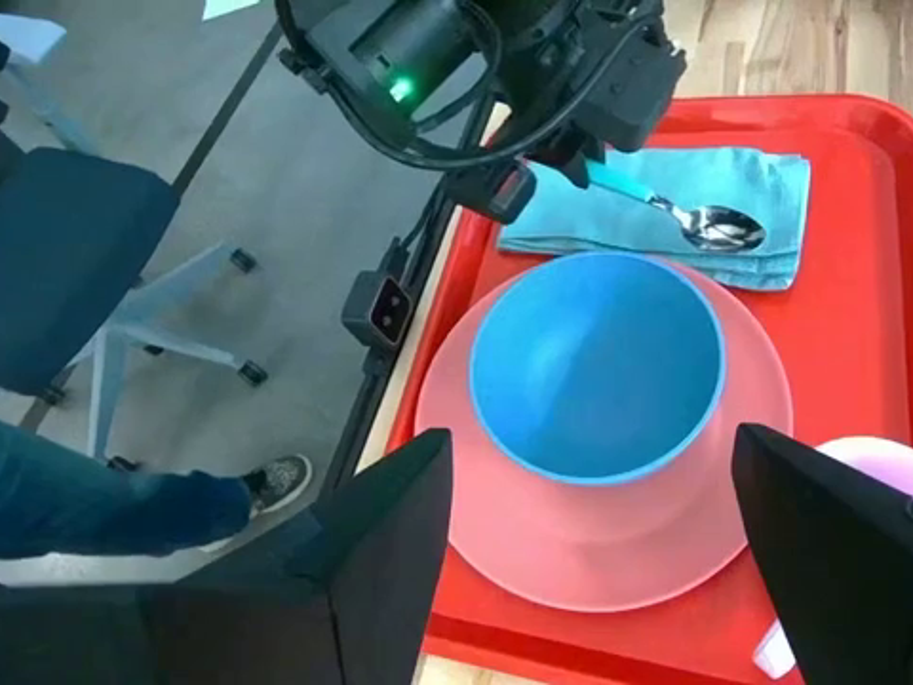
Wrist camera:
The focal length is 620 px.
From the camera's view, which way should the gripper move to reach the spoon located at (719, 229): right or left?
Right
Which side of the spoon located at (719, 229) is its near side to the gripper, right or left, as the camera sees it?
Left
